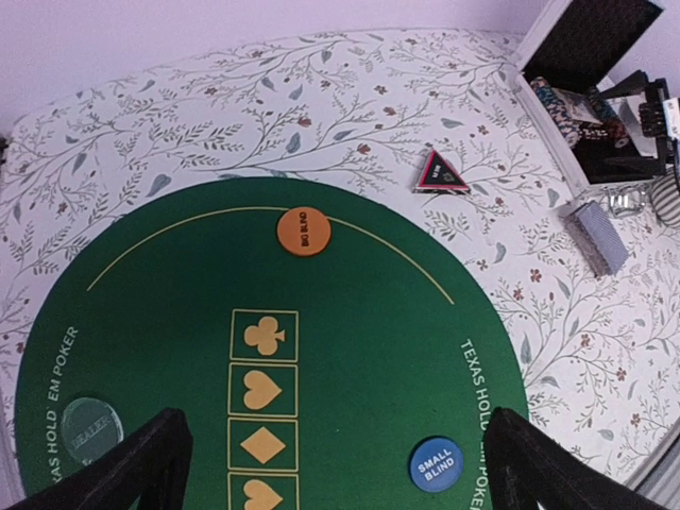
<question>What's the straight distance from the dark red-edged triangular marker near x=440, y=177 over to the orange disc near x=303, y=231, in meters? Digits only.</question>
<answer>0.157</answer>
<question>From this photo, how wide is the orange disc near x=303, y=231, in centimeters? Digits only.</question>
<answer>4.8</answer>
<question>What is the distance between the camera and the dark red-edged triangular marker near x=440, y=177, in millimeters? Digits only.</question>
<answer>369</answer>
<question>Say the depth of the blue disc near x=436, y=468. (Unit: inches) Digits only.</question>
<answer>10.1</answer>
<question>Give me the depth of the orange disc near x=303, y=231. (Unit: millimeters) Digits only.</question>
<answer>329</answer>
